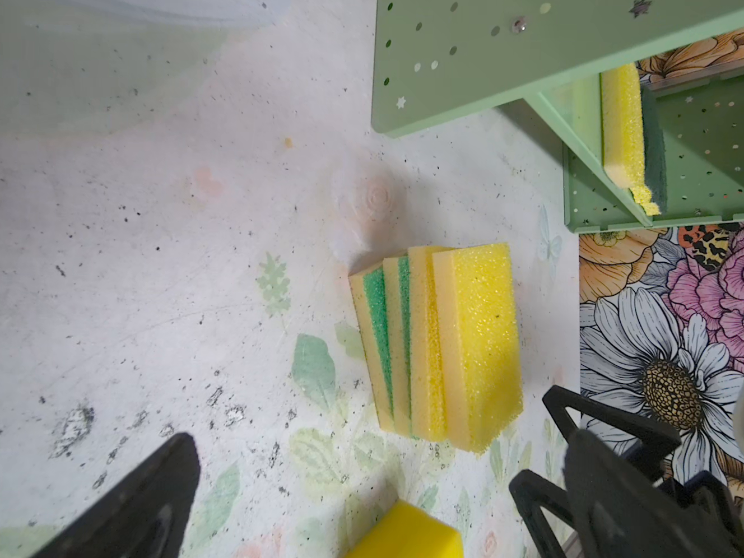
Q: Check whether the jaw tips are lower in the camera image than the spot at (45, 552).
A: No.
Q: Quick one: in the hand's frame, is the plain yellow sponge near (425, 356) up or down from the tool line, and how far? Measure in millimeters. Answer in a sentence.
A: Go 82 millimetres down.
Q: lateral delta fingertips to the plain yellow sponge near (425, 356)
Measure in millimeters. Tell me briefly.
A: Something like 28 millimetres right.
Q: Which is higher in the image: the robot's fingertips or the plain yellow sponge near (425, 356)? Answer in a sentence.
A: The plain yellow sponge near (425, 356) is higher in the image.
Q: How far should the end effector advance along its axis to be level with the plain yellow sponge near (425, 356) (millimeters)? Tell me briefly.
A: Around 123 millimetres forward.
